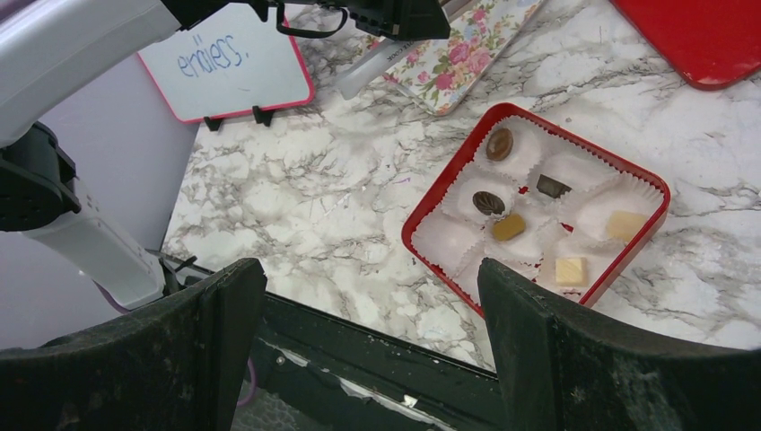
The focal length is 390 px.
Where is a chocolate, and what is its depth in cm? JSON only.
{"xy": [500, 141], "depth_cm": 42.5}
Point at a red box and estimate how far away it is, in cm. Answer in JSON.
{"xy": [505, 109], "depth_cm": 40.4}
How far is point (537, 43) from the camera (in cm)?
45.0
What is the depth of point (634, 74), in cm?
38.5
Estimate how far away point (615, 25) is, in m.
0.407
